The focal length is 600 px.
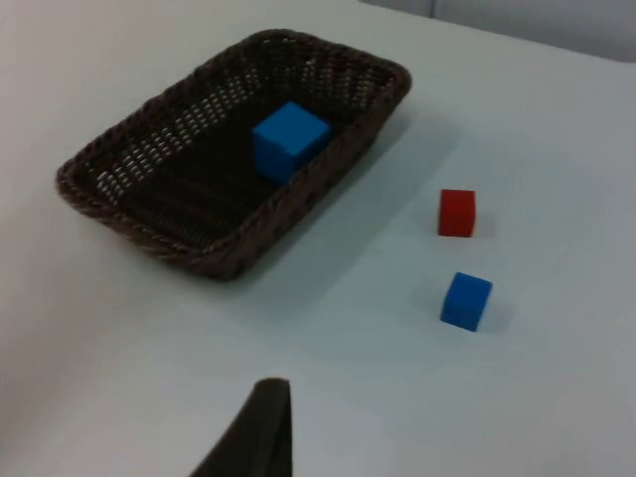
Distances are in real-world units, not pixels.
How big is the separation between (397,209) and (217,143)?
19.5 centimetres

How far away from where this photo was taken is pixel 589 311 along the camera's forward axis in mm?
464

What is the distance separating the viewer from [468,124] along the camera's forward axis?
2.038 ft

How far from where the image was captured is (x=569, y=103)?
633 mm

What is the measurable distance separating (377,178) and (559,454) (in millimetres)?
289

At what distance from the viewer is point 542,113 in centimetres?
62.6

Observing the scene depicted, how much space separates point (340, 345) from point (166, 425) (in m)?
0.136

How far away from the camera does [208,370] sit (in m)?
0.448

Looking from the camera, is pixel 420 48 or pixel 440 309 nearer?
pixel 440 309

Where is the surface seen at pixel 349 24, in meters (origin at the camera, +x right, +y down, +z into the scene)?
(0.040, -0.290, 0.762)

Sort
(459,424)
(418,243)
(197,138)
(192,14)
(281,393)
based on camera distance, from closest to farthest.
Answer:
(281,393), (459,424), (418,243), (197,138), (192,14)

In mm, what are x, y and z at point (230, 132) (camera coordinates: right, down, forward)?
(-88, -125, 616)

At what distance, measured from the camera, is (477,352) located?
44.6cm

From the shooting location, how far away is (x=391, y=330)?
18.19 inches

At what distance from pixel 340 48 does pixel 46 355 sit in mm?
391

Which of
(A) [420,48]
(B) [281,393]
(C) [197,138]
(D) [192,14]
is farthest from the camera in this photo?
(D) [192,14]

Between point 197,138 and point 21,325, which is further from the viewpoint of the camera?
point 197,138

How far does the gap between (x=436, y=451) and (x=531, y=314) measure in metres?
0.137

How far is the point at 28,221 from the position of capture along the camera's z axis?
562mm

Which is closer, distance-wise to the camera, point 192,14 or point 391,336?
point 391,336

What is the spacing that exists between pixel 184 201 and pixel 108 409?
0.202m

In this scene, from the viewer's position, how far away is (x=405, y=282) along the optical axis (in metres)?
0.492

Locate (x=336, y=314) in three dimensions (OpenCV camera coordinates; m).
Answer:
(0.015, 0.046, 0.474)
